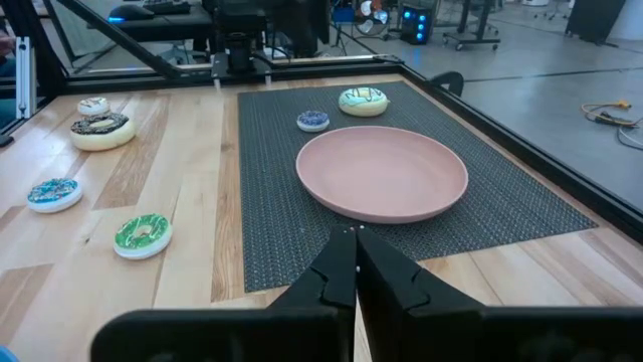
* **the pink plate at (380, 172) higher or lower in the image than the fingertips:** higher
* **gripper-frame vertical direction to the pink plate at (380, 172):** down
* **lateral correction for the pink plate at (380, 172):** right
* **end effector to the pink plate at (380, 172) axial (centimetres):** 28.8
